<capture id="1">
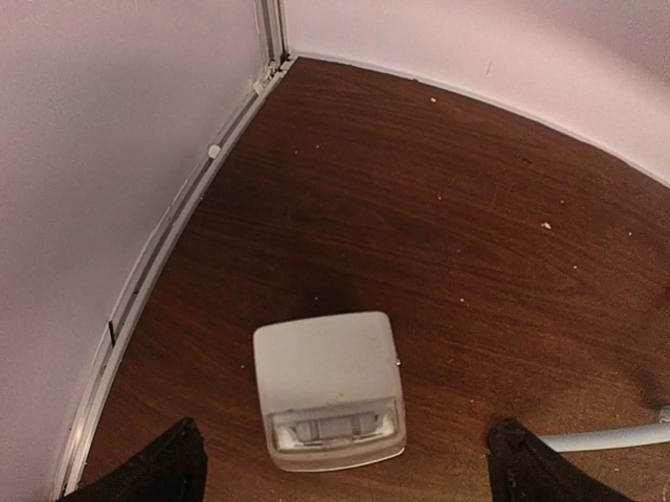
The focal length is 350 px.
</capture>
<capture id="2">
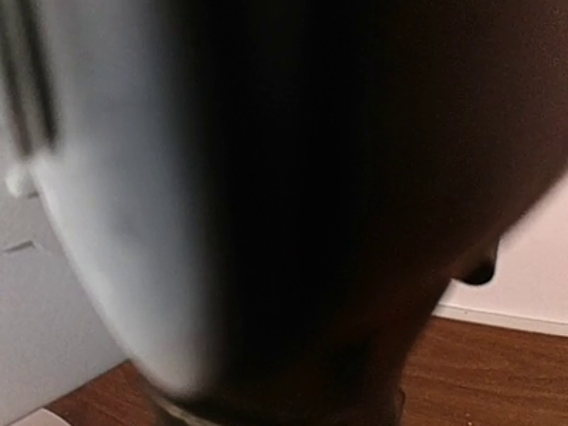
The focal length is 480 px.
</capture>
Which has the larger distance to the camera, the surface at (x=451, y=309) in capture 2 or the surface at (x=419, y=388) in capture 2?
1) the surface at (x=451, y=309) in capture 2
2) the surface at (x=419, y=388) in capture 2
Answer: 1) the surface at (x=451, y=309) in capture 2
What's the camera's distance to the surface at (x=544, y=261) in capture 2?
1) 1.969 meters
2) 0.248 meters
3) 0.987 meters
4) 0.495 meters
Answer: 4) 0.495 meters
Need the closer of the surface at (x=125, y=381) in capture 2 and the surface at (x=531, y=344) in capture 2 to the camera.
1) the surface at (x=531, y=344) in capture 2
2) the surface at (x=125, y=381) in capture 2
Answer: 1) the surface at (x=531, y=344) in capture 2
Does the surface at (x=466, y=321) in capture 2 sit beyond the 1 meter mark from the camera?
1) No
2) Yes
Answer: 1) No
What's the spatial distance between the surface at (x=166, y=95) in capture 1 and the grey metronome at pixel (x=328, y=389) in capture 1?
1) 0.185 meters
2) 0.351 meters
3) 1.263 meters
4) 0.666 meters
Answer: 2) 0.351 meters
